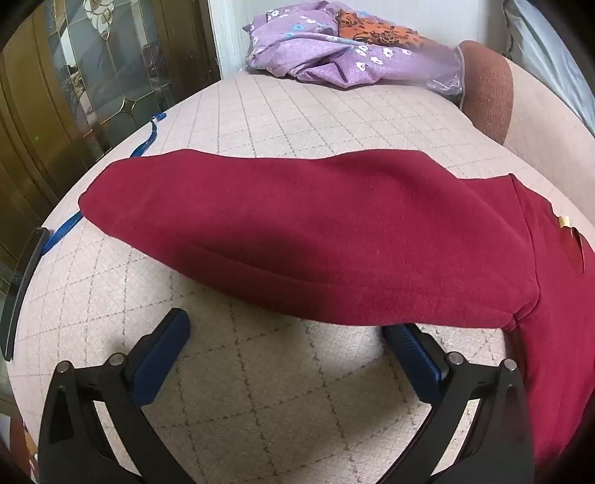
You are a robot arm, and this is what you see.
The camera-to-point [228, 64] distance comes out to 0.690 m.
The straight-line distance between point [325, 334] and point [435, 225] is 0.095 m.
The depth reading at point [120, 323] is 0.099 m.
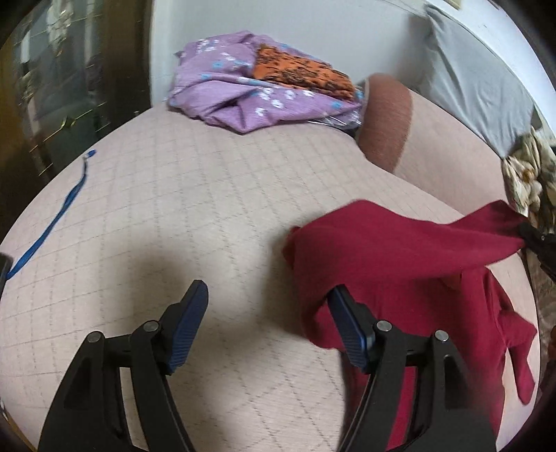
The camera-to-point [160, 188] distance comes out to 0.254 m.
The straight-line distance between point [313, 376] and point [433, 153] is 0.529 m.
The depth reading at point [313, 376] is 0.145 m.
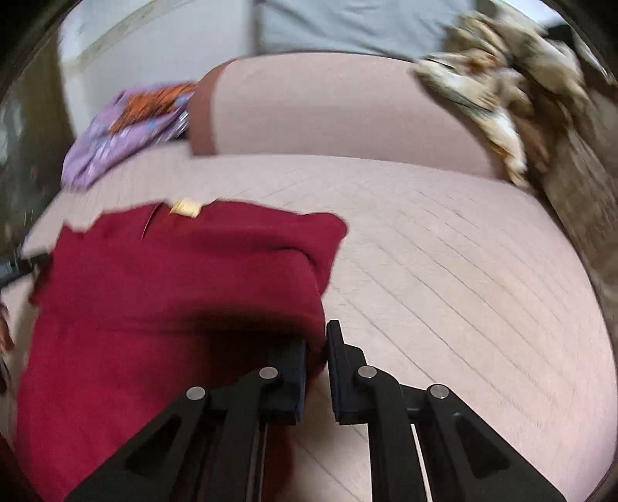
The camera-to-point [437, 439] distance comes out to 0.048 m.
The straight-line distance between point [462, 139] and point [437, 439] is 0.506 m.
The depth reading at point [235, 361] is 0.138 m.
